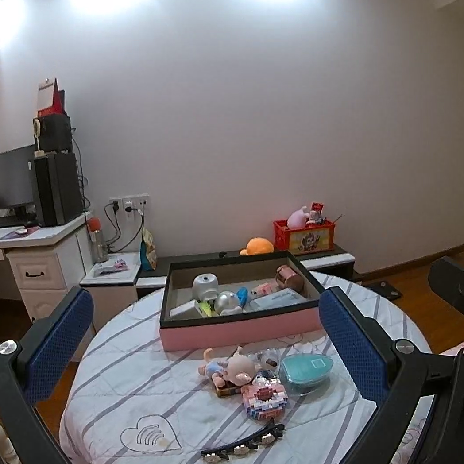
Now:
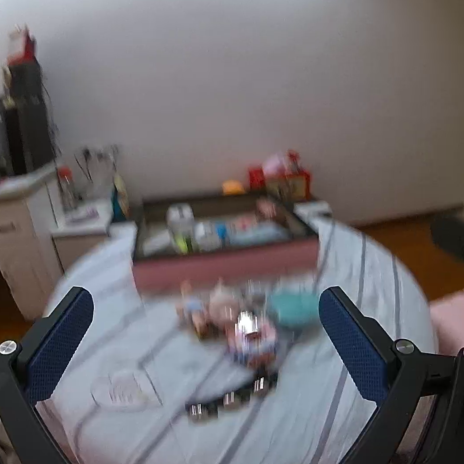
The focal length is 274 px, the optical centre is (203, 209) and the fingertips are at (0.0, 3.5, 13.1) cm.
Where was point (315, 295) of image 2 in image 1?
[325, 354]
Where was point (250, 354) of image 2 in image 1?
[261, 408]
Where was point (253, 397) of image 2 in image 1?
[261, 446]
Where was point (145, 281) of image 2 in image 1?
[172, 344]
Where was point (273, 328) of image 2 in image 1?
[284, 386]
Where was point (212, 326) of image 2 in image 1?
[230, 386]
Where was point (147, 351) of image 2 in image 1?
[171, 406]
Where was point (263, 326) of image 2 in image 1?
[274, 383]
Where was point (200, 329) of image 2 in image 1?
[219, 388]
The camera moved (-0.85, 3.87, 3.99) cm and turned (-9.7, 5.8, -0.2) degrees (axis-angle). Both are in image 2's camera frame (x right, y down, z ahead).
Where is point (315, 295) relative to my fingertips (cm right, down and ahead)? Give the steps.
In image 1: (325, 354)
Lens distortion: too large to triangulate
Depth by eye ≈ 30.8 cm
Right of the camera ≈ 13.9 cm
Down from the camera ≈ 10.6 cm
Offset = (right, down, depth) - fingertips = (13.9, 10.6, 30.8) - (0.0, 3.5, 13.1) = (13.9, 7.1, 17.7) cm
Between the fingers? no
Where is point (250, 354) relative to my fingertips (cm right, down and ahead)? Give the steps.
In image 1: (261, 408)
Lens distortion: too large to triangulate
Depth by eye ≈ 24.5 cm
Right of the camera ≈ 4.8 cm
Down from the camera ≈ 14.6 cm
Offset = (right, down, depth) - fingertips = (4.8, 14.6, 24.5) - (0.0, 3.5, 13.1) = (4.8, 11.1, 11.4) cm
Between the fingers? no
